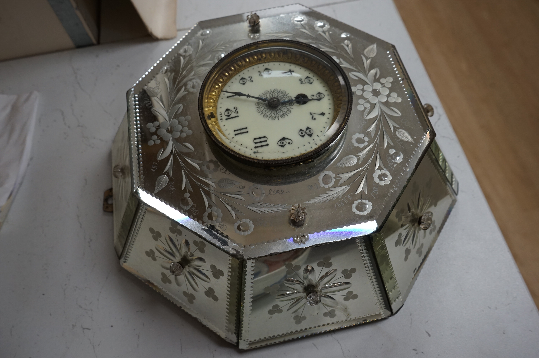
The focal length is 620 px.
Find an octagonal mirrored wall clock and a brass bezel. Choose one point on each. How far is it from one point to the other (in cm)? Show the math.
Octagonal mirrored wall clock: at (279, 177), depth: about 51.1 cm
Brass bezel: at (270, 55), depth: about 55.9 cm
Difference in the image plane: about 11.1 cm
Depth difference = 55.9 - 51.1 = 4.8 cm
Distance = sqrt(difference in the image plane^2 + depth difference^2) = sqrt(11.1^2 + 4.8^2) = 12.1 cm
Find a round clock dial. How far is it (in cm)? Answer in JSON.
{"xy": [275, 102], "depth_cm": 53.1}
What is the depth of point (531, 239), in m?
0.731
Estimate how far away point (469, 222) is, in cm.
59.1
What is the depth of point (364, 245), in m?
0.497
